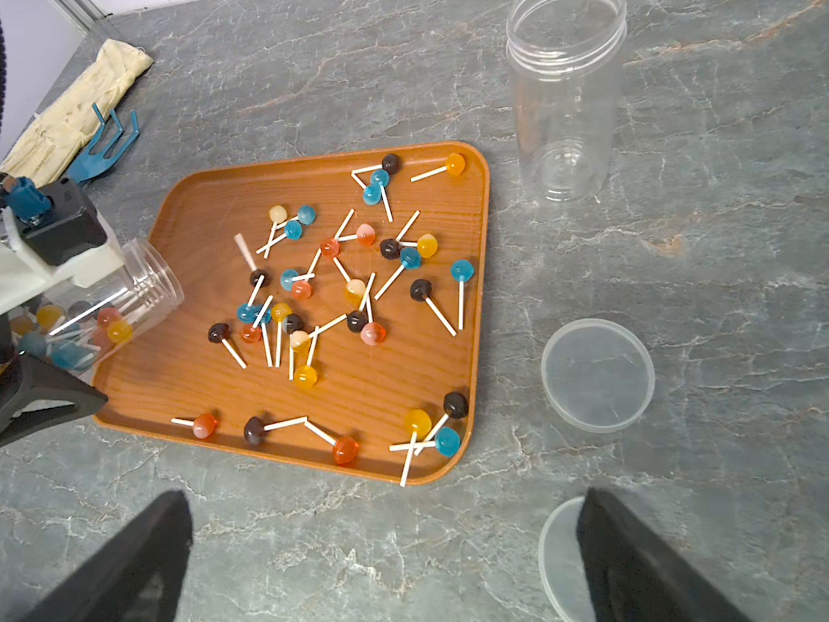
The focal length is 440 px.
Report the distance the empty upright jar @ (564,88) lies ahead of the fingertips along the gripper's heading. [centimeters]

~16.1 cm

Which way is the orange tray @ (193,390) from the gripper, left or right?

left

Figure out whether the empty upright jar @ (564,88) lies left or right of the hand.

right

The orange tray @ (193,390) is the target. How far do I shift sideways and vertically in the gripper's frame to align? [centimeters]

14.1 cm left; 13.1 cm down

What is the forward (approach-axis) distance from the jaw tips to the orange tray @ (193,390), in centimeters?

~19.0 cm

